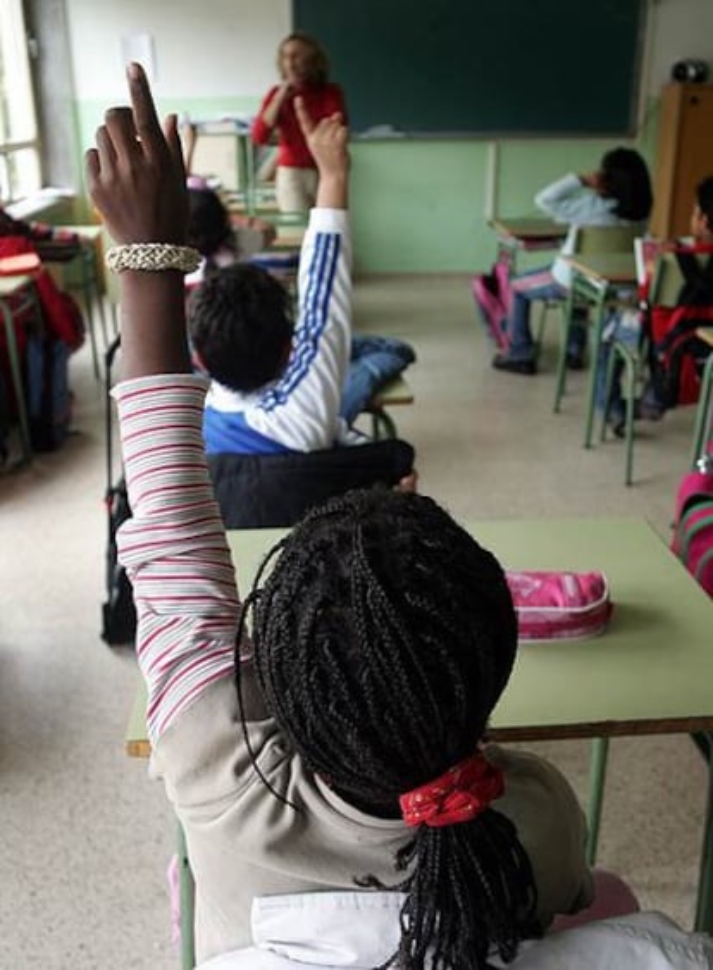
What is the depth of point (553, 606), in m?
1.359
